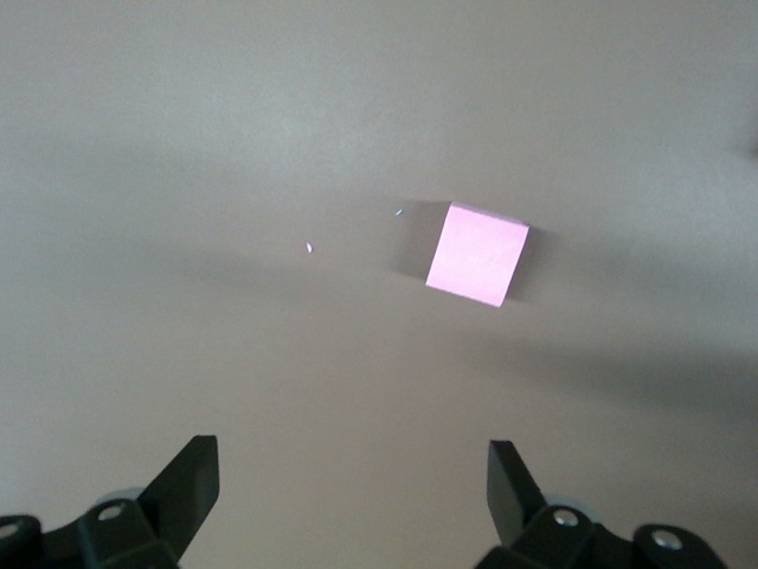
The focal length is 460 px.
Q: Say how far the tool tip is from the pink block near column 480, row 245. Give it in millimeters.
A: Distance is 217 millimeters.
